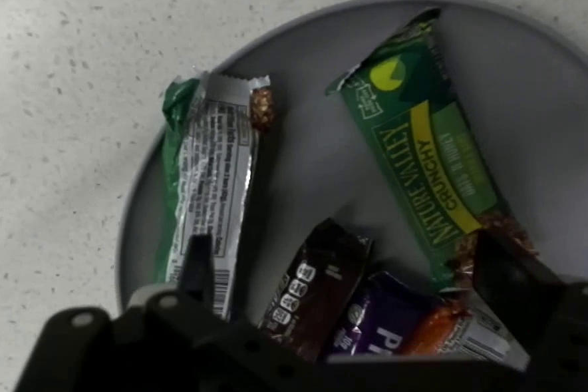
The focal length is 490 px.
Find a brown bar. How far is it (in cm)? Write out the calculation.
Location: (318, 288)
Opposite edges: (286, 272), (347, 304)
Span in pixels = √((347 − 286)² + (304 − 272)²) = 69 px
Physical span ≈ 3.2 cm
Distance = focal length × physical span ÷ span in pixels = 490 × 3.2 ÷ 69 = 22.7 cm
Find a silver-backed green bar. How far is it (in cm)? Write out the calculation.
Location: (215, 156)
Opposite edges: (165, 184), (247, 198)
Span in pixels = √((247 − 165)² + (198 − 184)²) = 83 px
Physical span ≈ 3.6 cm
Distance = focal length × physical span ÷ span in pixels = 490 × 3.6 ÷ 83 = 21.3 cm
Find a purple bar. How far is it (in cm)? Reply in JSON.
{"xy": [382, 315], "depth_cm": 22.6}
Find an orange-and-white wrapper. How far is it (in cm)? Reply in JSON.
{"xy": [438, 328], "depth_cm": 22.6}
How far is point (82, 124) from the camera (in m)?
0.220
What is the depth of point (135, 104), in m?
0.218
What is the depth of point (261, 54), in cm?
21.3
